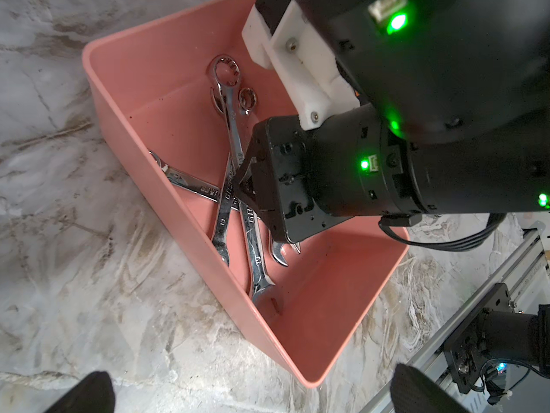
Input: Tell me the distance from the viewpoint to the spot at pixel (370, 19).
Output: The camera is 7.6 centimetres from the spot at pixel (370, 19).
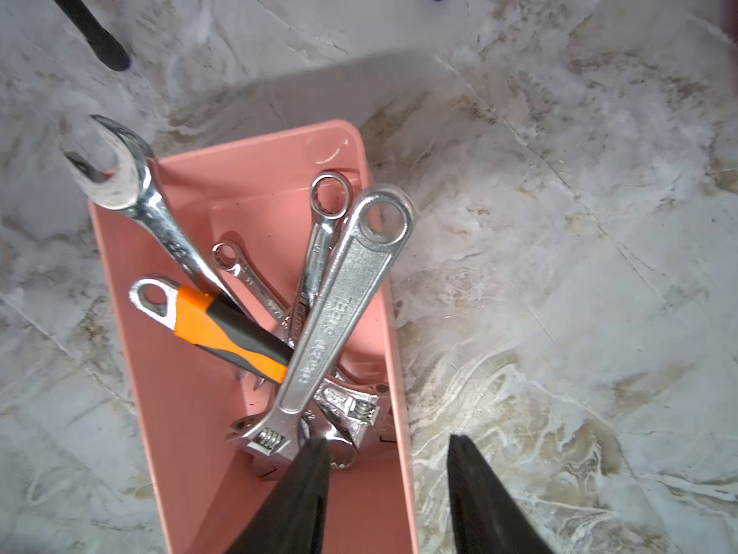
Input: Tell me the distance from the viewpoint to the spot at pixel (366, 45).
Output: The camera is 22.1 centimetres from the spot at pixel (366, 45).
